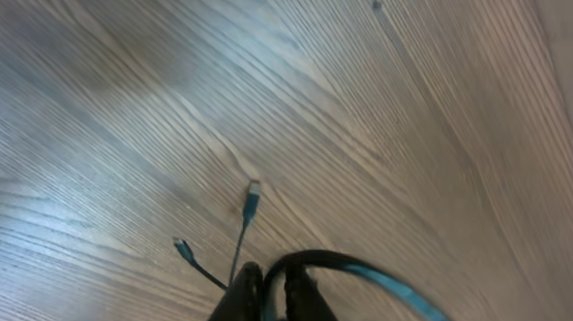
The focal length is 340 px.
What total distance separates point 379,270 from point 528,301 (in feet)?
1.335

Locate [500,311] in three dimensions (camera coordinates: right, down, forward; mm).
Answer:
(420, 297, 666)

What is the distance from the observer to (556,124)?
0.501 m

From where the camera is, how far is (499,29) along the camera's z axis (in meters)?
0.404

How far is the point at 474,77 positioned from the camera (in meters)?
0.422

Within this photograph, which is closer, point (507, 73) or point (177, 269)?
point (177, 269)

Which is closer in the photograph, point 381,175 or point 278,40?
point 278,40

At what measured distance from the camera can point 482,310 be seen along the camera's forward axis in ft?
2.116

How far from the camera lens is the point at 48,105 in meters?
0.290

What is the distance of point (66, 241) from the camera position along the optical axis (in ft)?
1.128

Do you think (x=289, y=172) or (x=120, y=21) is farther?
(x=289, y=172)

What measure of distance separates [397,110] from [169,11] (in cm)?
27.2

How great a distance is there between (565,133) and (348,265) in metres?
0.386

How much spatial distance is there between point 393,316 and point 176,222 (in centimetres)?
40.9

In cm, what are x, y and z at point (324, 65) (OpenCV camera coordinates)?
(3.9, -10.0, 35.5)

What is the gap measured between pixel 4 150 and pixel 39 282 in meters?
0.154

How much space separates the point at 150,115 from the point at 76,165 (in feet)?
0.285

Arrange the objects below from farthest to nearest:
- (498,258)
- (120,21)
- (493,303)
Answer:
(493,303)
(498,258)
(120,21)

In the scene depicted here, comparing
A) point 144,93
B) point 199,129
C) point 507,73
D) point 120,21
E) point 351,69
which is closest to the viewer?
point 120,21

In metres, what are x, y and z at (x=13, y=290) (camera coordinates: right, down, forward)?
(-0.291, 0.139, 0.346)

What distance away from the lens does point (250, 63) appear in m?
0.331

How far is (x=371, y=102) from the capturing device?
1.282ft

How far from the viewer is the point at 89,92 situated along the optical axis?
0.972 ft
